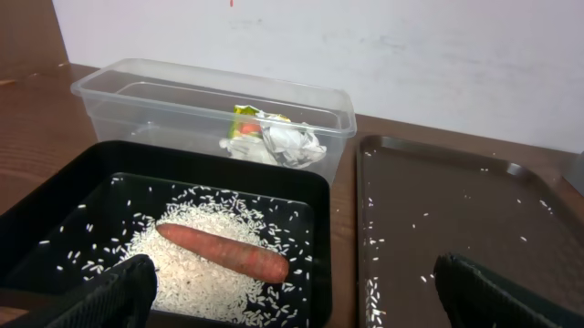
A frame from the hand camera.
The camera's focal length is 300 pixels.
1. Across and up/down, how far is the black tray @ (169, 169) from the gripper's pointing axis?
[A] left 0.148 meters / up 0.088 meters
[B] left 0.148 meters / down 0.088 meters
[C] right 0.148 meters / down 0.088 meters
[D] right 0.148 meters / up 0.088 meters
B
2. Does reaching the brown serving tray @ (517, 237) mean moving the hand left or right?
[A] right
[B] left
A
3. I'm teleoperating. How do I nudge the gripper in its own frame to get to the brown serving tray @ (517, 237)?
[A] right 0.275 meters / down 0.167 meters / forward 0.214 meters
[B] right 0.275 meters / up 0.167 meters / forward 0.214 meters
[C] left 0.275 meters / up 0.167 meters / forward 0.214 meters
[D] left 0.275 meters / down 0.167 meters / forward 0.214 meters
A
